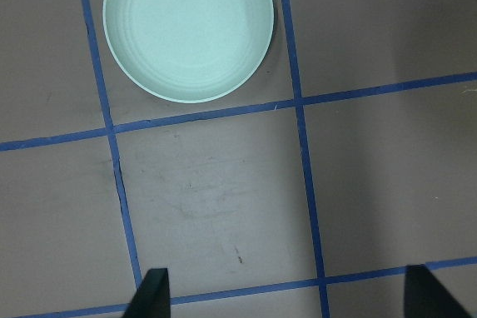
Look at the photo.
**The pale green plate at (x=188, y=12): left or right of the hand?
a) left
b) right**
a

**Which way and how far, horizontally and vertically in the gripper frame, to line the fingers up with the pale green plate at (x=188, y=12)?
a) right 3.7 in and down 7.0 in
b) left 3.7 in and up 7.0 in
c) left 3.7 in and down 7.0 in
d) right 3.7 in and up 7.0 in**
b

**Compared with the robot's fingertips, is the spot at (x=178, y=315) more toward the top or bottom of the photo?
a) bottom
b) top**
a

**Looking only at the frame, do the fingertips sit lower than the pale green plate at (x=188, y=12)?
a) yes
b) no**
a

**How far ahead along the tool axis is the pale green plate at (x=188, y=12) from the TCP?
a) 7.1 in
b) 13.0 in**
b

